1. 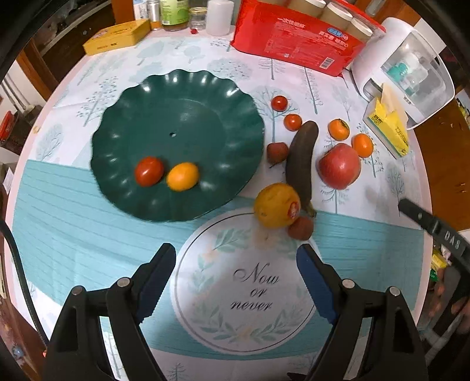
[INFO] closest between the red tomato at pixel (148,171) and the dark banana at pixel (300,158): The red tomato
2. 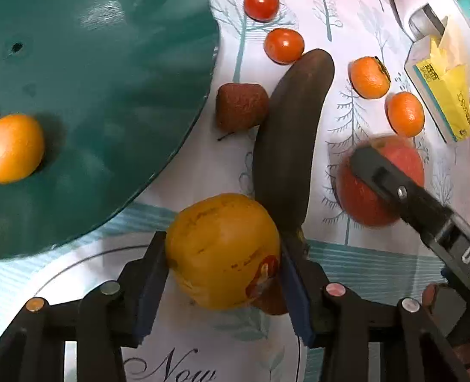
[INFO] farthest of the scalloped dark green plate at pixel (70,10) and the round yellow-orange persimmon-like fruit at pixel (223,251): The scalloped dark green plate
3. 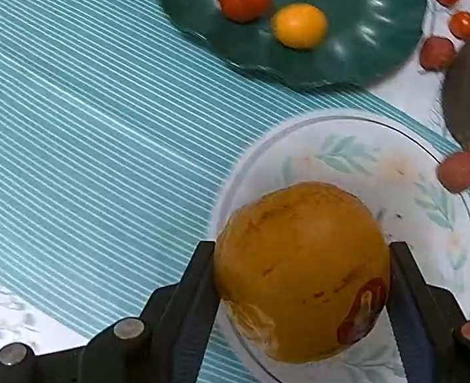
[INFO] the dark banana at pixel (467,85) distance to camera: 27.1 cm
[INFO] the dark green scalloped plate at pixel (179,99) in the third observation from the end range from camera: 23.9 cm
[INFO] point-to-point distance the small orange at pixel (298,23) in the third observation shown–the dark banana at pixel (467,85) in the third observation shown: 14.4 cm
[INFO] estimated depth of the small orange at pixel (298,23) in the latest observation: 24.8 cm
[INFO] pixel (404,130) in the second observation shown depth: 21.5 cm
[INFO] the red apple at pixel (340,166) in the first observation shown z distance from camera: 20.0 cm
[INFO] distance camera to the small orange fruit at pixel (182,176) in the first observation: 18.8 cm
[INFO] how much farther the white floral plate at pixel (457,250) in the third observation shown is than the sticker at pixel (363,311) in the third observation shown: 16.6 cm
